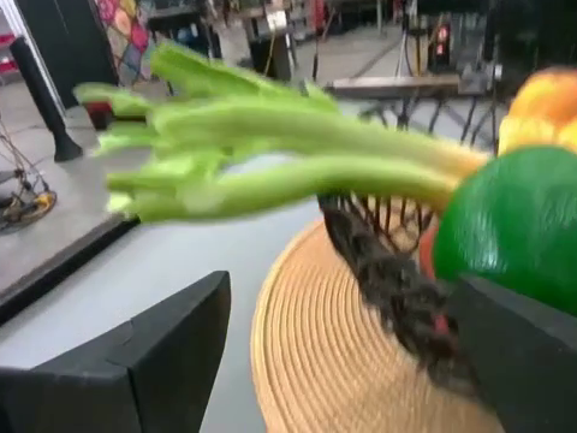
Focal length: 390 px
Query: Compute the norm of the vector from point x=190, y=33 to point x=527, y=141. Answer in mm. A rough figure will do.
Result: ~4312 mm.
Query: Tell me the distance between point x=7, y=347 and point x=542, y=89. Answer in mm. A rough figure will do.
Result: ~432 mm.
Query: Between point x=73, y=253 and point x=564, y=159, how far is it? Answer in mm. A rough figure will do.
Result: ~384 mm.
